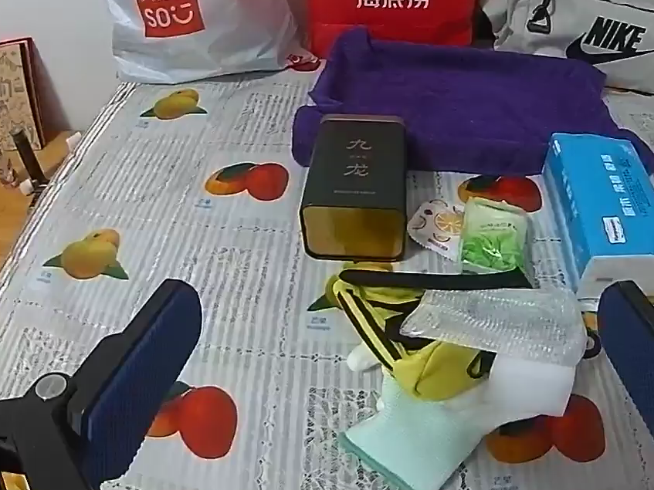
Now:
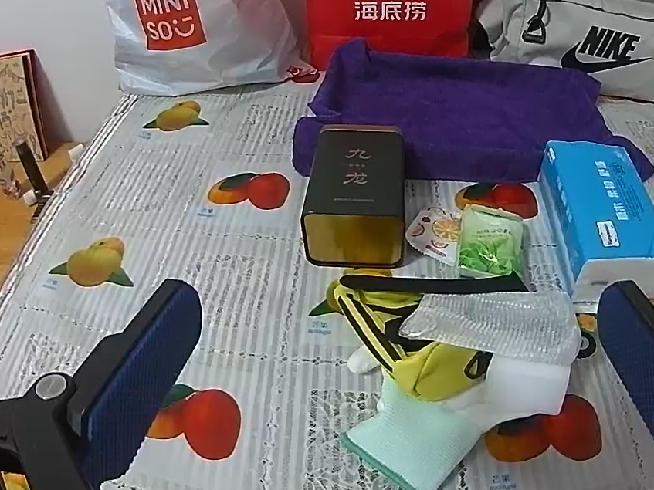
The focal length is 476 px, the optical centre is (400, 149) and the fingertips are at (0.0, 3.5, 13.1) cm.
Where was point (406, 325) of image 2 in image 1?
[408, 323]
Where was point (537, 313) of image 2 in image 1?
[541, 311]
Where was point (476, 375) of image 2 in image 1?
[478, 374]
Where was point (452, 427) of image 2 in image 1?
[453, 428]
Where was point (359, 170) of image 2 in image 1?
[360, 161]
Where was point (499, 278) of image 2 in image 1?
[503, 274]
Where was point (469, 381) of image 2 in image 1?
[471, 381]
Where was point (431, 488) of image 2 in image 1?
[431, 489]
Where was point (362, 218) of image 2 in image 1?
[363, 211]
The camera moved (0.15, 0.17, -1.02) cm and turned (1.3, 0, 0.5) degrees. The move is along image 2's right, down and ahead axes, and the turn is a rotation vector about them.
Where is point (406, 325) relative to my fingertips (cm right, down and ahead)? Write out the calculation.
In image 1: (408, 323)
Lens distortion: small
Corrected for the turn = (408, 323) rotated by (-1.3, 0, -0.5) degrees = (410, 335)
Shift in y = 335 - 325 = 10 px
Pixels from centre = 335 - 149 = 186 px
Depth = (focal length × move down - pixels from centre × move ahead) / shift = (476 × 0.17 - 186 × (-1.02)) / 10 = (80.92 - (-189.72)) / 10 = 270.64 / 10 = 27.1 cm
Right of the camera ≈ 0.4 cm
Down from the camera ≈ 10.6 cm
From the fingertips = (right, down, depth) - fingertips = (0.4, 10.6, 27.1) - (0.0, 3.5, 13.1) = (0.4, 7.1, 14.0) cm
Would the fingertips close on that exact spot? no
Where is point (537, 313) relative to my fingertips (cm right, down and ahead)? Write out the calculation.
In image 1: (541, 311)
Lens distortion: too large to triangulate
Estimated depth ≈ 28.5 cm
Right of the camera ≈ 8.8 cm
Down from the camera ≈ 10.6 cm
From the fingertips = (right, down, depth) - fingertips = (8.8, 10.6, 28.5) - (0.0, 3.5, 13.1) = (8.8, 7.1, 15.4) cm
Would the fingertips close on that exact spot? no
